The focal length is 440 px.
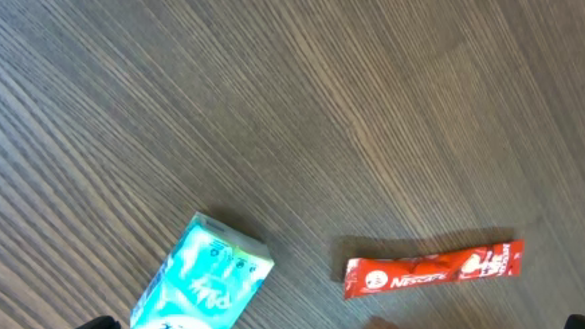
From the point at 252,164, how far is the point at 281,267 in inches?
2.90

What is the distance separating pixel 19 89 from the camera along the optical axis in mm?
229

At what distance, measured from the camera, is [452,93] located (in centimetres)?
28.4

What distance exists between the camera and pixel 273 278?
0.289 meters

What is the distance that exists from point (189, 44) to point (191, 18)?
1.4 centimetres

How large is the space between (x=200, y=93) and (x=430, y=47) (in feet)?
0.471

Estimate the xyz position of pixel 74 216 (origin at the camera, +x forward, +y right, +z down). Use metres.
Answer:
(0.250, -0.118, 0.029)

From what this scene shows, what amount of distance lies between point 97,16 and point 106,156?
70mm

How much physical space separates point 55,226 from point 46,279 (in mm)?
33

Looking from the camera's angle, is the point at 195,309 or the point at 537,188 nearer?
the point at 195,309

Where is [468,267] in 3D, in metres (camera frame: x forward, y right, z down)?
(0.313, 0.134, 0.078)

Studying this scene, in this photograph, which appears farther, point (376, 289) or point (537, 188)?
point (537, 188)

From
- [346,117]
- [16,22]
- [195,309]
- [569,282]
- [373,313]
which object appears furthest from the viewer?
[569,282]

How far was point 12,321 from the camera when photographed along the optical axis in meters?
0.258

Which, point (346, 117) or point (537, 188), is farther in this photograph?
point (537, 188)

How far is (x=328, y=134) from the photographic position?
0.271m

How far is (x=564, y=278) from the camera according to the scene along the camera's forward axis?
1.174 ft

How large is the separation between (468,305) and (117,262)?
0.263 meters

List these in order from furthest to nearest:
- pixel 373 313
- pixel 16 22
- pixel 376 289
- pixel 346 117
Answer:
pixel 373 313
pixel 376 289
pixel 346 117
pixel 16 22

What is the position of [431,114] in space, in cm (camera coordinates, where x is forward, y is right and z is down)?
(28.4, 9.3, -3.3)

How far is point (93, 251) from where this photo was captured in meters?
0.258

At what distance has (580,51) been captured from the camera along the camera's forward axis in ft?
0.981

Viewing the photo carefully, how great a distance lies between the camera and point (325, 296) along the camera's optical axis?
0.302m
